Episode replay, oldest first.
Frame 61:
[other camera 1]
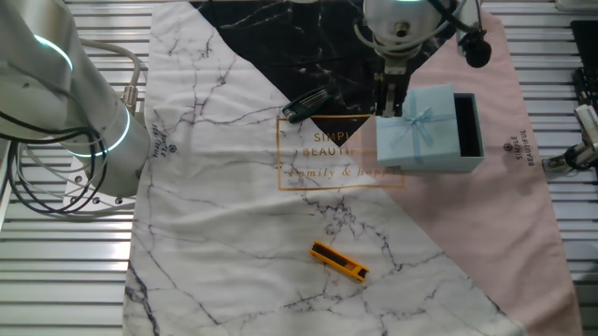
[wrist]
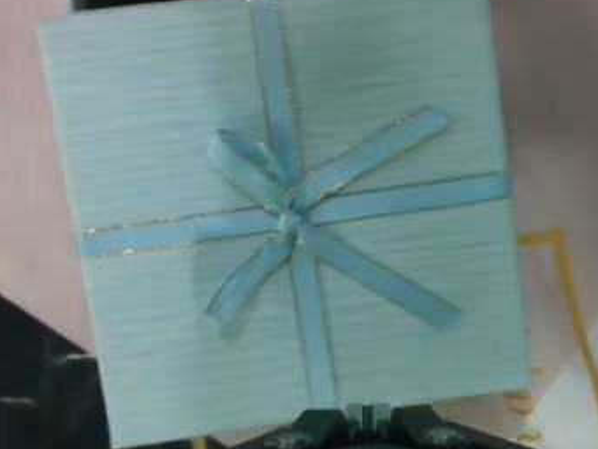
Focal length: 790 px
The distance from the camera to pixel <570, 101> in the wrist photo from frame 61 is 35 cm.
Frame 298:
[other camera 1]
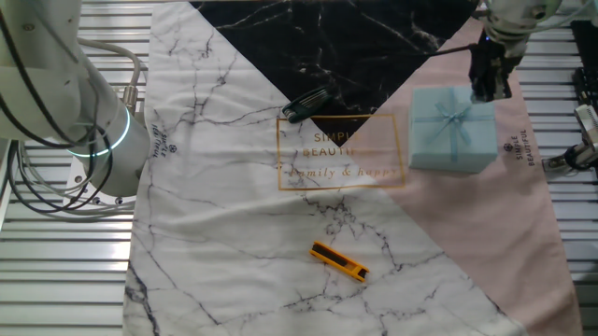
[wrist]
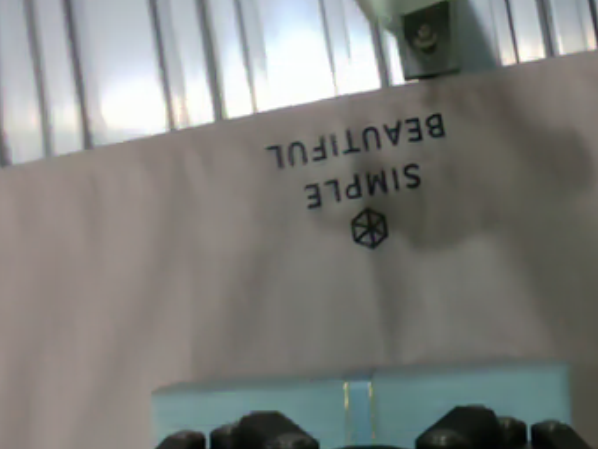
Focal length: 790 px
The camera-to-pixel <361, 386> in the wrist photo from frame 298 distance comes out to 28 cm.
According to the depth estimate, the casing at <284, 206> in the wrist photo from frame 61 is 27 cm from the camera.
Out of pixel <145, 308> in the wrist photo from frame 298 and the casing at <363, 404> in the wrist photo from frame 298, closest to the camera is the casing at <363, 404> in the wrist photo from frame 298.
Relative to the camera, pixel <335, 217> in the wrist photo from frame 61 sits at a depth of 27 cm.
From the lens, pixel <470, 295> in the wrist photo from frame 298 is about 36 cm away.
